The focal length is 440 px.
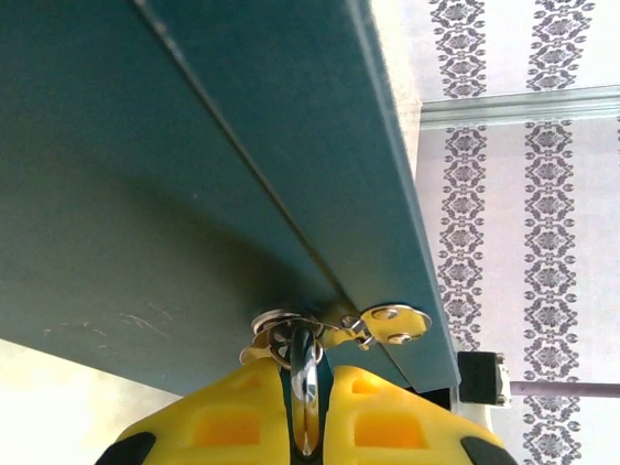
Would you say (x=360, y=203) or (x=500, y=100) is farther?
(x=500, y=100)

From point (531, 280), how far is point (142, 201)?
2.361ft

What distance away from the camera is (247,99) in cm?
4.7

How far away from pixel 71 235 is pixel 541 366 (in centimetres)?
70.6

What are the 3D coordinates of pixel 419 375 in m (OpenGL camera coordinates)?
(0.035, -0.046, -0.141)

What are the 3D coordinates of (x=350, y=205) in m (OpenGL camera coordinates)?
(0.006, 0.004, -0.061)

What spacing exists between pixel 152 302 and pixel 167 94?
0.059m

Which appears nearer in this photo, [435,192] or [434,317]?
[434,317]

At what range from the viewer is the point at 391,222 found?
65mm

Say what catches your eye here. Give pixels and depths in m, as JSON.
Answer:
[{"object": "tin box", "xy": [124, 128], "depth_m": 0.051}, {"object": "padlock", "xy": [305, 403], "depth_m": 0.075}]

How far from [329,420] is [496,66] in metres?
0.748

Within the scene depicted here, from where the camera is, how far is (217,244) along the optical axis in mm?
73

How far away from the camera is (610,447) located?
577 mm

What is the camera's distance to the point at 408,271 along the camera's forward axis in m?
0.076

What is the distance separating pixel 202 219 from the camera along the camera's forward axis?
67mm

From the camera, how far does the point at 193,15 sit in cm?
3.9

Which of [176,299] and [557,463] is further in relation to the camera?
[557,463]

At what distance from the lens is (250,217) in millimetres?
66
